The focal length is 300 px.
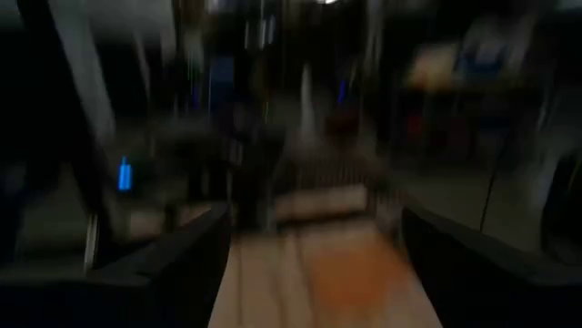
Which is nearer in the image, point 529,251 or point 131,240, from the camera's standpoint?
point 131,240

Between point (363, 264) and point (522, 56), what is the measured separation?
123.22 inches

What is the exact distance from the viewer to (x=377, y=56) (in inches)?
131.58

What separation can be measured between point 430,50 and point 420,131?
845mm

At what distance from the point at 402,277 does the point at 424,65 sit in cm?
301.5

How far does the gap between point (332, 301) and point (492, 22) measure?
332.5 centimetres

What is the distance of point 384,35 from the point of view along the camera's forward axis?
10.691ft

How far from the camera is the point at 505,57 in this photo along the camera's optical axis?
281.2 centimetres

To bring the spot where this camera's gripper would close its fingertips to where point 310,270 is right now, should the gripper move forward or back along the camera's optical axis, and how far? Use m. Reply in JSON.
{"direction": "forward", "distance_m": 0.557}

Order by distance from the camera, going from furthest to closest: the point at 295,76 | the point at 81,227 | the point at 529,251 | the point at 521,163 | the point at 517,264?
1. the point at 295,76
2. the point at 521,163
3. the point at 529,251
4. the point at 81,227
5. the point at 517,264

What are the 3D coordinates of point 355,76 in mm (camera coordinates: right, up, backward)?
(722, 1059, -3518)

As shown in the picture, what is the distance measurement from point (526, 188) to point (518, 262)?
3.259m

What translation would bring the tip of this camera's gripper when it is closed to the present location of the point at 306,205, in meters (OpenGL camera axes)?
(0.026, -0.103, -0.820)

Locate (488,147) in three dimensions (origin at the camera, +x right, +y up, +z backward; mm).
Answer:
(1997, 197, -3021)

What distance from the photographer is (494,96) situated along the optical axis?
2890mm

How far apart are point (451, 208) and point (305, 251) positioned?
2062 mm

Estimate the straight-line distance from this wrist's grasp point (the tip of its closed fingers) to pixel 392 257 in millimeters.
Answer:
655

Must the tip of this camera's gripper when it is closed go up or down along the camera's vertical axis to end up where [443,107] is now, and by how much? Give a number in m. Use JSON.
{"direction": "up", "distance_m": 0.644}

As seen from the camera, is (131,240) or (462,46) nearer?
(131,240)

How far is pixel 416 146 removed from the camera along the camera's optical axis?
3327 mm

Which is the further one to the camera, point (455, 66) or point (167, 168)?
point (455, 66)

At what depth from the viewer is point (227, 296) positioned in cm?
60.4

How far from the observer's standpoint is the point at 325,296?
0.596m

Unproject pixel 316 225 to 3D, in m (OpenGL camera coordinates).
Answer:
(0.061, -0.164, -0.828)

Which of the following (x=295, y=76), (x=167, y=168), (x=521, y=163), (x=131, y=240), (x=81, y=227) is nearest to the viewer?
(x=131, y=240)

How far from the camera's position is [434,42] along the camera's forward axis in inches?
119.94

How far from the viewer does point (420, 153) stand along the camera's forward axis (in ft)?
10.906
